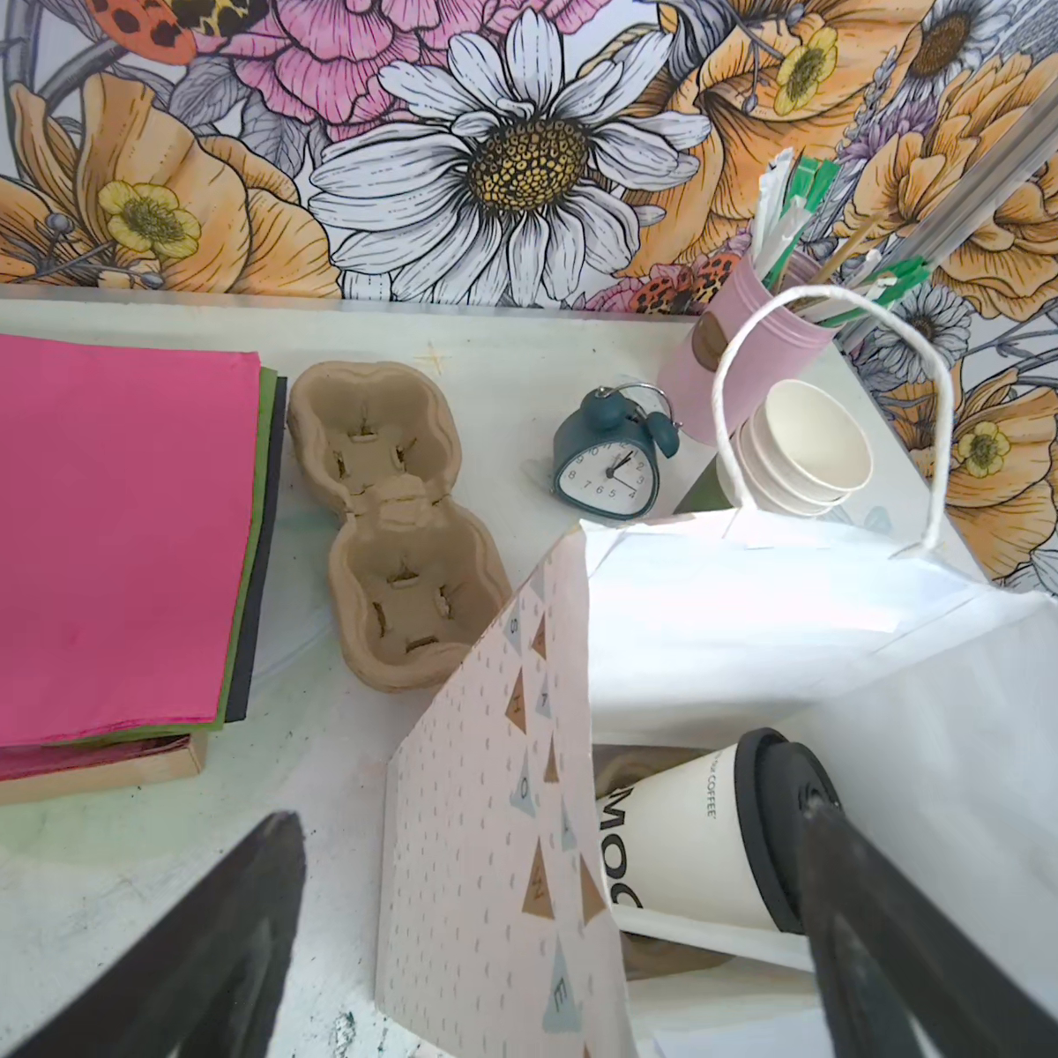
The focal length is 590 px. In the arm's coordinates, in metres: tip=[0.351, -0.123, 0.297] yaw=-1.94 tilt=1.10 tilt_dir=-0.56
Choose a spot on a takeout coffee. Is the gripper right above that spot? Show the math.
Takeout coffee: pixel (683, 843)
Going straight down, the gripper lands at: (358, 921)
Offset right in the image ≈ 0.132 m
Offset up in the image ≈ 0.027 m
Image right, in the arm's axes = (cos(yaw), sin(yaw)) = (cos(-1.94), sin(-1.94)) = (-0.361, -0.933)
Image up, in the arm's axes = (-sin(yaw), cos(yaw)) = (0.933, -0.361)
Move = offset right × image right + offset up × image up = 0.132 × (-0.361, -0.933) + 0.027 × (0.933, -0.361) = (-0.022, -0.133) m
New position = tip + move = (0.351, -0.123) + (-0.022, -0.133) = (0.329, -0.256) m
Distance to move = √((-0.022)² + (-0.133)²) = 0.135 m
Lined up (within 0.02 m)? 0.135 ≥ 0.02, so no
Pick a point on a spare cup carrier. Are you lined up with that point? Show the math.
Spare cup carrier: pixel (394, 523)
Going straight down, the gripper lands at: (358, 921)
Offset right in the image ≈ -0.019 m, after correcting for the viewing angle (in raw pixels, the point is right of the landing spot)
Offset up in the image ≈ 0.193 m
Image right, in the arm's axes = (cos(yaw), sin(yaw)) = (cos(-1.94), sin(-1.94)) = (-0.361, -0.933)
Image up, in the arm's axes = (-sin(yaw), cos(yaw)) = (0.933, -0.361)
Move = offset right × image right + offset up × image up = -0.019 × (-0.361, -0.933) + 0.193 × (0.933, -0.361) = (0.187, -0.052) m
New position = tip + move = (0.351, -0.123) + (0.187, -0.052) = (0.538, -0.175) m
Distance to move = √(0.187² + (-0.052)²) = 0.194 m
Lined up (within 0.02 m)? 0.194 ≥ 0.02, so no
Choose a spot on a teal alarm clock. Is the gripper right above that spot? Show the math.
Teal alarm clock: pixel (606, 452)
Going straight down, the gripper lands at: (358, 921)
Offset right in the image ≈ 0.127 m
Offset up in the image ≈ 0.284 m
Image right, in the arm's axes = (cos(yaw), sin(yaw)) = (cos(-1.94), sin(-1.94)) = (-0.361, -0.933)
Image up, in the arm's axes = (-sin(yaw), cos(yaw)) = (0.933, -0.361)
Move = offset right × image right + offset up × image up = 0.127 × (-0.361, -0.933) + 0.284 × (0.933, -0.361) = (0.219, -0.221) m
New position = tip + move = (0.351, -0.123) + (0.219, -0.221) = (0.570, -0.344) m
Distance to move = √(0.219² + (-0.221)²) = 0.311 m
Lined up (within 0.02 m)? 0.311 ≥ 0.02, so no
